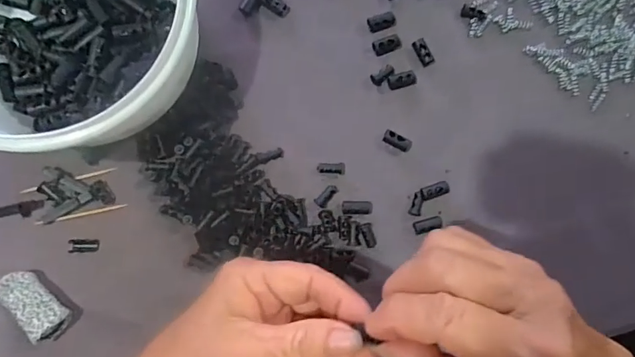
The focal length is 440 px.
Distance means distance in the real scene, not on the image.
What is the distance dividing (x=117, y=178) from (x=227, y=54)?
0.363 feet

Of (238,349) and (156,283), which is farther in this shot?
(156,283)

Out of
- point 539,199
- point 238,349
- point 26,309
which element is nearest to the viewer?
point 238,349

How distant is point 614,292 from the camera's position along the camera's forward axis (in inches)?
12.42

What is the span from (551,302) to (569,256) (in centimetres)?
16.9

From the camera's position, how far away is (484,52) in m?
0.314

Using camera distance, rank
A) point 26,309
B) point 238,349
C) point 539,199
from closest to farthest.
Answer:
1. point 238,349
2. point 26,309
3. point 539,199

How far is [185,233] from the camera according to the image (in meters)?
0.295

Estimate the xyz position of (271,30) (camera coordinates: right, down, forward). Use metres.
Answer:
(-0.032, -0.103, 0.312)

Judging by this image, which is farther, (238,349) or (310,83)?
(310,83)

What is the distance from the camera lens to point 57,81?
0.275m

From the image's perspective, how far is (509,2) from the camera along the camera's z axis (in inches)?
12.46

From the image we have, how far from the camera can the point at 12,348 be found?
291mm

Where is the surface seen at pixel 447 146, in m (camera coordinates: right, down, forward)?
(0.092, -0.023, 0.311)

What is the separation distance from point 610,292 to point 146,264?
32.9cm

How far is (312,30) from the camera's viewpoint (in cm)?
31.4

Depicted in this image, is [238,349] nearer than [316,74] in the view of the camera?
Yes

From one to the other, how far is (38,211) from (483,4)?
335 millimetres

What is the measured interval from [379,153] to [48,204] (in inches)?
8.78

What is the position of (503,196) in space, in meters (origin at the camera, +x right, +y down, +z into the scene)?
(0.132, 0.013, 0.309)

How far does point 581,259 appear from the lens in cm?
31.2

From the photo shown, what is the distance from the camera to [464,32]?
12.34 inches

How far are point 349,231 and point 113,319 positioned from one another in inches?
6.53
